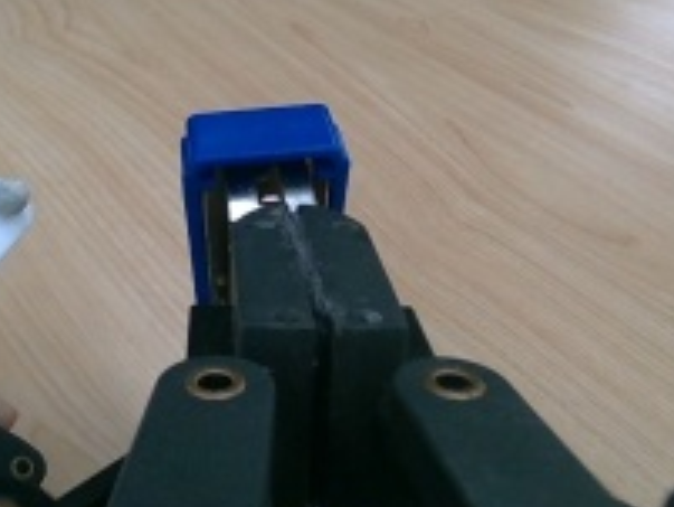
- Say the depth of the spot at pixel (x=98, y=226). Give it in metres. Format: JSON
- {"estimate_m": 0.282}
- Say the depth of the spot at pixel (x=638, y=381). Give it in metres. Format: JSON
- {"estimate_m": 0.253}
- Say the depth of the spot at pixel (x=320, y=256). Give it in metres. Format: JSON
- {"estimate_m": 0.092}
- Say the depth of the spot at pixel (x=437, y=25). Give it in metres. Format: JSON
- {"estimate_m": 0.419}
- Say the depth of the spot at pixel (x=340, y=461). Give it in metres. Format: JSON
- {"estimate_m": 0.081}
